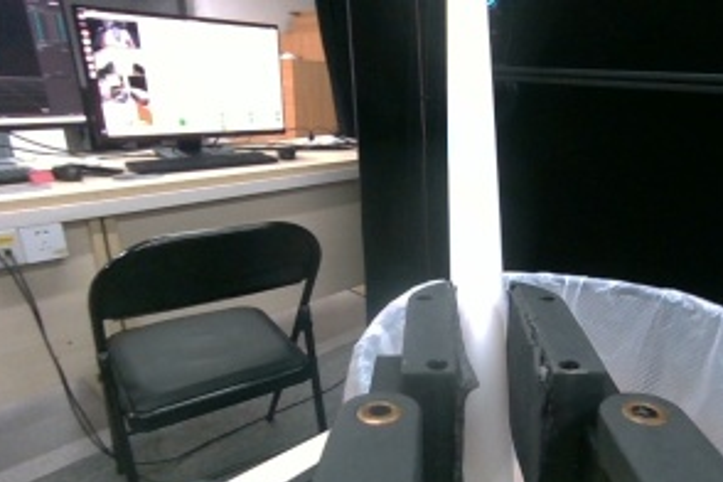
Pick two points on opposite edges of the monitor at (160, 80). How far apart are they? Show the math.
Actual size ~ 61.4 cm
Endpoints: (83, 77), (280, 87)
Size in the image = sqrt((280 - 83)**2 + (87 - 77)**2) = 197 px
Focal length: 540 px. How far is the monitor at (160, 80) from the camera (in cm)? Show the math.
Distance from the camera = focal length * actual size / size in the image = 540 * 61.4 / 197 = 168.3 cm
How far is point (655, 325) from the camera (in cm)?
35.3
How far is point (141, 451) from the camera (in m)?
1.499
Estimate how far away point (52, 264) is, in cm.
127.8
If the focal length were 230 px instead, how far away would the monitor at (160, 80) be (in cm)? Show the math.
Distance from the camera = focal length * actual size / size in the image = 230 * 61.4 / 197 = 71.7 cm
